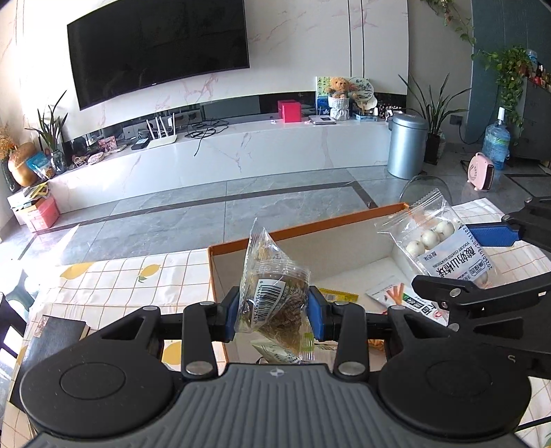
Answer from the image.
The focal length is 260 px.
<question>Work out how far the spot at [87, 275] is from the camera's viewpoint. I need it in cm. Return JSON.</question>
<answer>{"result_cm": 42.9}</answer>
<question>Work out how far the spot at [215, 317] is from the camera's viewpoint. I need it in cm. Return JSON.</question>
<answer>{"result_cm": 10.0}</answer>
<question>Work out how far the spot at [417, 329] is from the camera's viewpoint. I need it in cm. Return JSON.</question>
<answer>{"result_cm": 8.1}</answer>
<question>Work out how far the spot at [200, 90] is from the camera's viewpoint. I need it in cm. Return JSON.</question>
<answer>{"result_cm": 149.2}</answer>
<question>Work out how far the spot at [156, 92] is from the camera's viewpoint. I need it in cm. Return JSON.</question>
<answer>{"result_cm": 143.7}</answer>
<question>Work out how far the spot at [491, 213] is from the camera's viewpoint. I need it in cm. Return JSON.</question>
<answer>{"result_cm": 50.7}</answer>
